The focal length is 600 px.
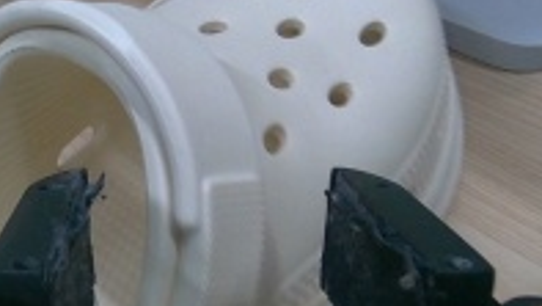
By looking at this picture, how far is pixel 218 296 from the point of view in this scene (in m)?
0.11

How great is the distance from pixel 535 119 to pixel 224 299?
150 mm

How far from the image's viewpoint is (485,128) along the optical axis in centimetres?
22.2

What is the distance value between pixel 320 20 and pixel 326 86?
0.92 inches

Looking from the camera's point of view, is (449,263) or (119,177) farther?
(119,177)

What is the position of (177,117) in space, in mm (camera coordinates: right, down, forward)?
(-18, -7, 111)

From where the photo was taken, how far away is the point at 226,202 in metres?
0.11

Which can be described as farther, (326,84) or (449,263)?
(326,84)

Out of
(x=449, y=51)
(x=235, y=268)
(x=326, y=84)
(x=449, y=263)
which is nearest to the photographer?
(x=449, y=263)

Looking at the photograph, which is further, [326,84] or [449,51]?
[449,51]

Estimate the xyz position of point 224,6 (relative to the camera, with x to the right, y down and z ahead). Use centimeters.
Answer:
(-1.4, -4.2, 17.7)

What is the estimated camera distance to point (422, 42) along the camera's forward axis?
176 mm

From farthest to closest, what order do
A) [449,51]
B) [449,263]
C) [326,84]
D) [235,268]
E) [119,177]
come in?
1. [449,51]
2. [119,177]
3. [326,84]
4. [235,268]
5. [449,263]

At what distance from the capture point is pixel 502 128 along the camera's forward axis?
0.22 m

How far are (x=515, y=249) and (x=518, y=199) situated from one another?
0.71 inches

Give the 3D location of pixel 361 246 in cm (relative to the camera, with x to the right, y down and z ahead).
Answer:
(1.3, 1.4, 9.0)

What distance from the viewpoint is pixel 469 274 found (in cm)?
7.3

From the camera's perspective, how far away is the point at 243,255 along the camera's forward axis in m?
0.12

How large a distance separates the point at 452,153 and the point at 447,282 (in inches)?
5.08

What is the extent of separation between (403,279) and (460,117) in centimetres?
13.8

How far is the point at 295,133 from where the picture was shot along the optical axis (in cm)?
14.8

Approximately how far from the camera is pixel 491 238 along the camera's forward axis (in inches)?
7.75
